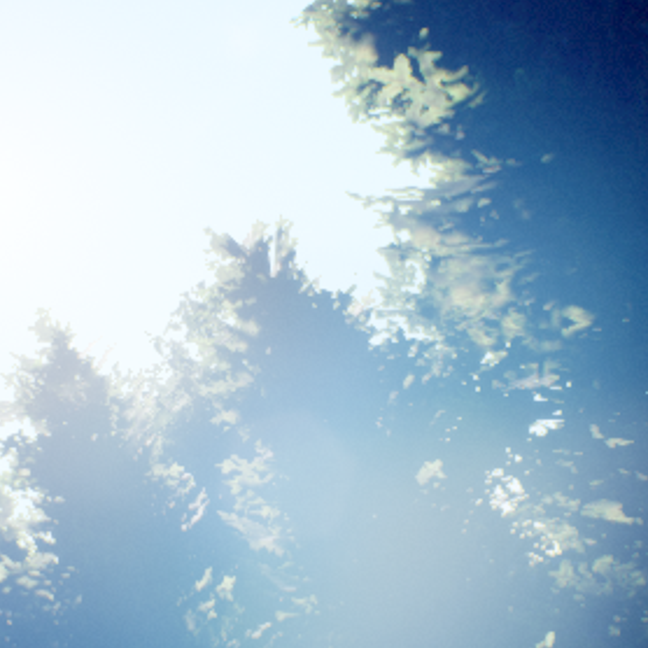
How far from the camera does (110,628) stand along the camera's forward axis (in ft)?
41.1

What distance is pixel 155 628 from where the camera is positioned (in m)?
13.0

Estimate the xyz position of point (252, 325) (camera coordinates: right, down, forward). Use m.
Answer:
(-1.21, 0.08, 12.02)

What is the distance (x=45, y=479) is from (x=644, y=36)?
12070mm

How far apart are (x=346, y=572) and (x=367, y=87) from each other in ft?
23.9

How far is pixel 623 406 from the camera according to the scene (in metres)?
8.82

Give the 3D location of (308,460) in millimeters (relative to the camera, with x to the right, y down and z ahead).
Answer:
(-265, 1966, 10424)

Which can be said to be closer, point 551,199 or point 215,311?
point 551,199

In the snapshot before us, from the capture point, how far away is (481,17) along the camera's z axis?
1059 cm

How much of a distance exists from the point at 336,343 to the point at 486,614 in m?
4.57

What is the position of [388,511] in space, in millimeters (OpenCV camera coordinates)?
(804, 2563, 9994)

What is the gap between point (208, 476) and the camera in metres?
33.2

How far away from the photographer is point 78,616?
40.1 feet

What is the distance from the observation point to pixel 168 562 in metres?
13.8

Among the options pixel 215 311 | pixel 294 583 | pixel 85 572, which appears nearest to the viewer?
pixel 294 583

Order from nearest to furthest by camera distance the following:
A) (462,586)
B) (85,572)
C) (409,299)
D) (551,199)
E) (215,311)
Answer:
(551,199)
(462,586)
(85,572)
(409,299)
(215,311)

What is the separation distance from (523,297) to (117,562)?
8.42m

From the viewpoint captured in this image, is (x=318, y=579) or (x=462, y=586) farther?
(x=318, y=579)

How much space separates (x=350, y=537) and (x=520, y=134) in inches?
233

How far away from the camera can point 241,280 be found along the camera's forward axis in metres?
13.1

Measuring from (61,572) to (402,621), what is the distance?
22.0 feet

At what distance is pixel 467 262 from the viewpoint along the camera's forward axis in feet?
32.7

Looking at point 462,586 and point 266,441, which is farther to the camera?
point 266,441
